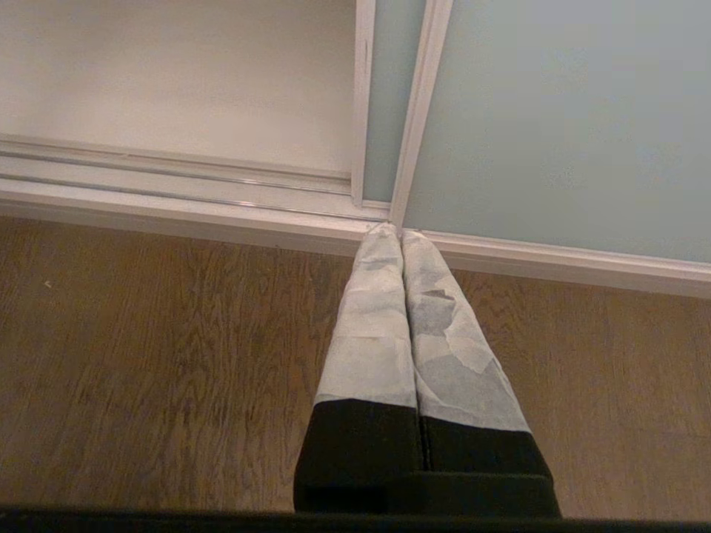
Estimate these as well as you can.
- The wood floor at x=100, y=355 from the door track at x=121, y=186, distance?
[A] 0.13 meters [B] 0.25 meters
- B
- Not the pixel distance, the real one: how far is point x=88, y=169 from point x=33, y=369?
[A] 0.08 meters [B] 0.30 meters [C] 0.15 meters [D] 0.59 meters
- B
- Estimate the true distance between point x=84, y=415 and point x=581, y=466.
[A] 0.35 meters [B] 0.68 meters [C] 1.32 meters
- B
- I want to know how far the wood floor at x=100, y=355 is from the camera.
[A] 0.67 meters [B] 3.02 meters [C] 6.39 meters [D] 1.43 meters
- A
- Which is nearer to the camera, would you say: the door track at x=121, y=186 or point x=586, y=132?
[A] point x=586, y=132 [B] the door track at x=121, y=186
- A
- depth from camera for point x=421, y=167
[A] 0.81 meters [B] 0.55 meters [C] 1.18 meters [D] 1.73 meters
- B
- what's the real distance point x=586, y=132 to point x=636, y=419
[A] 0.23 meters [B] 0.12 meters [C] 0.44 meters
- C
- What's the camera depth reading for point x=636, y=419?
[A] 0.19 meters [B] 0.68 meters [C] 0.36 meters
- B
